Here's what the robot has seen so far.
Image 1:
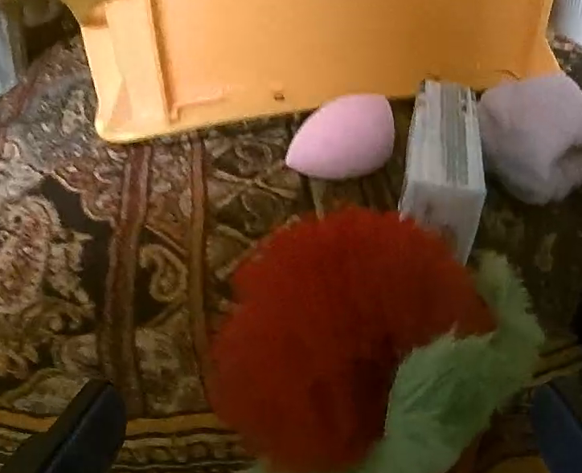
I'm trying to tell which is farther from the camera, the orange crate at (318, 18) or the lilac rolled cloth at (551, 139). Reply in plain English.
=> As for the orange crate at (318, 18) and the lilac rolled cloth at (551, 139), the farther away is the orange crate.
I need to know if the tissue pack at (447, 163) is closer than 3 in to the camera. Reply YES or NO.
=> NO
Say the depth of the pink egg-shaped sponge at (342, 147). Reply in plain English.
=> The distance from the camera to the pink egg-shaped sponge at (342, 147) is 8.5 in.
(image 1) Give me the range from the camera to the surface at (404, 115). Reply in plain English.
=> Looking through the camera, the surface at (404, 115) is about 10.5 in away.
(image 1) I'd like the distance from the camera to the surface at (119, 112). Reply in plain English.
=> The estimated depth of the surface at (119, 112) from the camera is 9.4 in.
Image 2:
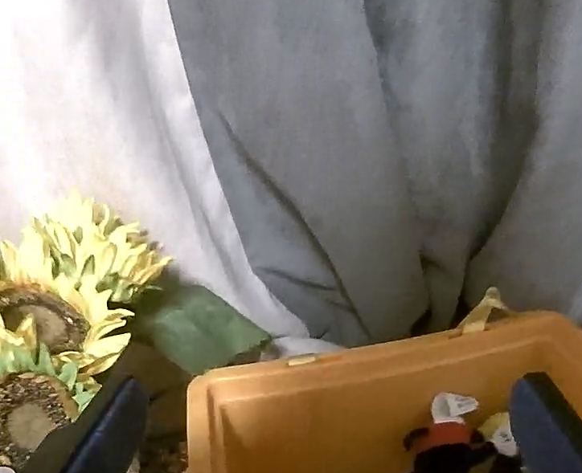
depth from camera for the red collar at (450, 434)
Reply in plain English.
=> The red collar at (450, 434) appears at a camera distance of 12.9 in.
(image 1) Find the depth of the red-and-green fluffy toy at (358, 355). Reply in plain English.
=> The range from the camera to the red-and-green fluffy toy at (358, 355) is 3.9 in.
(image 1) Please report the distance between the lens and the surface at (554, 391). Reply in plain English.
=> By my estimate, the surface at (554, 391) is 3.6 in from the camera.
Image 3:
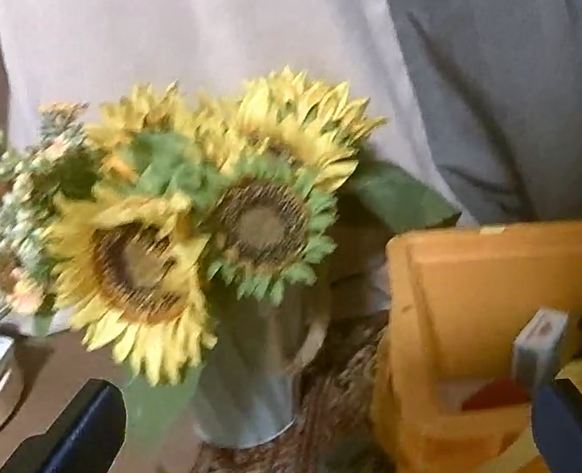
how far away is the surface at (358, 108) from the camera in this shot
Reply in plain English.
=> The depth of the surface at (358, 108) is 12.1 in.
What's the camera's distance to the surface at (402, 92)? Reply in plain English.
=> By my estimate, the surface at (402, 92) is 17.6 in from the camera.
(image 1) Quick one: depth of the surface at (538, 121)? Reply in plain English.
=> The surface at (538, 121) sits 7.7 in from the camera.
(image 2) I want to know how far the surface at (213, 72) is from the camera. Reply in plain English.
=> The camera sees the surface at (213, 72) at a depth of 14.9 in.
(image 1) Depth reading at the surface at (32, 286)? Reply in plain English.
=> The distance from the camera to the surface at (32, 286) is 7.5 in.
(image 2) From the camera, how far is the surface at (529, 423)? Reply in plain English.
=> The surface at (529, 423) is at a depth of 3.7 in.
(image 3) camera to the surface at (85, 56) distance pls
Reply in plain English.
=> The z-distance from the camera to the surface at (85, 56) is 15.3 in.
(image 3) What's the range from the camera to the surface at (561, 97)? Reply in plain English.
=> The camera is separated from the surface at (561, 97) by 13.6 in.
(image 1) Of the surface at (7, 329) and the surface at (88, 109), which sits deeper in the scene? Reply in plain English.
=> Depth comparison of the surface at (7, 329) and the surface at (88, 109): the farther is the surface at (88, 109).
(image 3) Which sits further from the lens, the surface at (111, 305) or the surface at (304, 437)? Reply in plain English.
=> As for the surface at (304, 437) and the surface at (111, 305), the farther away is the surface at (304, 437).
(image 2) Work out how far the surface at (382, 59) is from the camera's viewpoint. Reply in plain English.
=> The depth of the surface at (382, 59) is 13.2 in.
